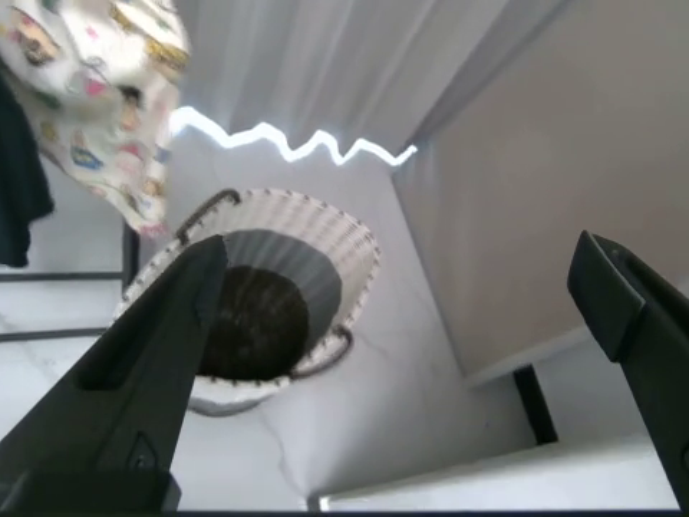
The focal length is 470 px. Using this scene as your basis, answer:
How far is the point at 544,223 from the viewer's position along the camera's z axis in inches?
48.97

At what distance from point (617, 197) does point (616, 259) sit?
3.531 feet

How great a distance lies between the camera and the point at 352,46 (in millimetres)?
1274

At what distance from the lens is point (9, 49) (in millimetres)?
459

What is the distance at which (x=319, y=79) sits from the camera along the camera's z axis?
4.431 ft

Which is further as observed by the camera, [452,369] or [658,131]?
[452,369]

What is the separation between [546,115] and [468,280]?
532 millimetres

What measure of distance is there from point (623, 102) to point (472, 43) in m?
0.463

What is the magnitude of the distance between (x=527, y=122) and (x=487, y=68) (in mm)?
251

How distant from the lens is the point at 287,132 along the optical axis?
1540 millimetres

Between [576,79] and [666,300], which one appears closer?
[666,300]

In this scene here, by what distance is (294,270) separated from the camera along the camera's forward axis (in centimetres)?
117.3

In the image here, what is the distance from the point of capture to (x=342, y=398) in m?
1.273

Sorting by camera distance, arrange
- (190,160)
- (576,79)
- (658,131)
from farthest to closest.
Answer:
(190,160)
(576,79)
(658,131)

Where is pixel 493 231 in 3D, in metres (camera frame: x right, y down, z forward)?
(0.447, -0.079, 1.388)

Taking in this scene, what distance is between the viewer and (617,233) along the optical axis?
3.510 feet

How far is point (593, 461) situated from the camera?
42.0 cm

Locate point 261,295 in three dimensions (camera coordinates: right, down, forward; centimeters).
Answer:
(-21.1, 9.4, 120.8)

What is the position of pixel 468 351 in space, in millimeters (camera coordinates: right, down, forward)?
(392, 293, 1457)

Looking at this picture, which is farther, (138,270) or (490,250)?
(490,250)

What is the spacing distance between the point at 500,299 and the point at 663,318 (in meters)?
1.284

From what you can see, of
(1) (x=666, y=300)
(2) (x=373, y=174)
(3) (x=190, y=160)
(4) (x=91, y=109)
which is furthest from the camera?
(2) (x=373, y=174)

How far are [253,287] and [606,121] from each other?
3.163 ft
